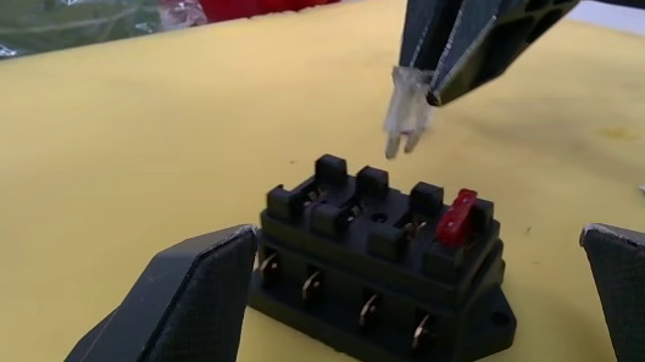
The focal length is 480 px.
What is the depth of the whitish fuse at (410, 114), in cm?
11.7
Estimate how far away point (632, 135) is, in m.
0.25
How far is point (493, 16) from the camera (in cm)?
9.4
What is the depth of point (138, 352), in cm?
5.8
